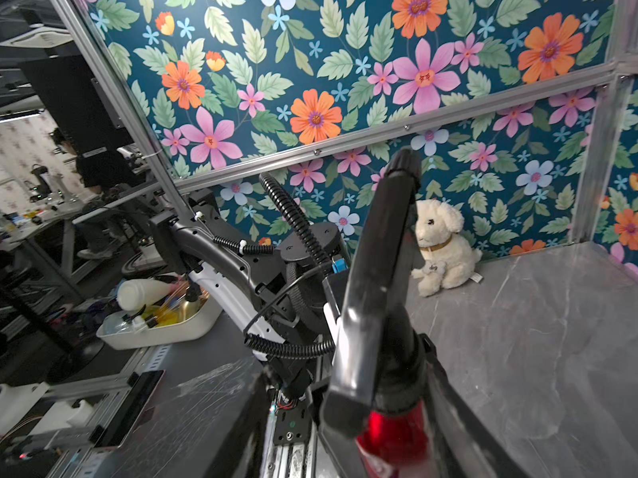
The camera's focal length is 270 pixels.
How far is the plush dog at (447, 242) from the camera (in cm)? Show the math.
True span ≈ 19.8 cm
Endpoints: (445, 288), (450, 205)
Span in the image = √((450 - 445)² + (288 - 205)²) = 83 px
Distance from the camera = focal length · true span / span in the image = 270 · 19.8 / 83 = 64.4 cm
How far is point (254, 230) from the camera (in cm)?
75.7
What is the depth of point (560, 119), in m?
0.60
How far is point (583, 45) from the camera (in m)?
0.53
